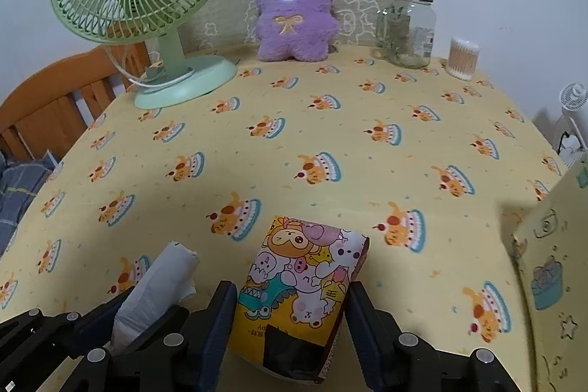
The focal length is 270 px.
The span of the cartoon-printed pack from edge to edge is 0.05 m.
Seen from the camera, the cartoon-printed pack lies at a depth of 0.11 m.
